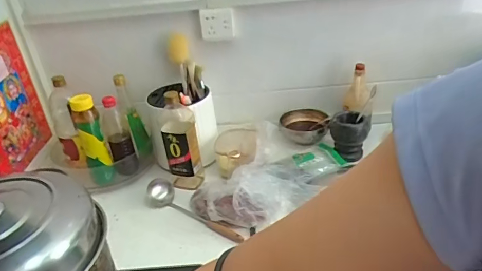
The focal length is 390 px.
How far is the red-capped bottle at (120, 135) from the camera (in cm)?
104.7
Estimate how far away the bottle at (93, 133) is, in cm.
102.5
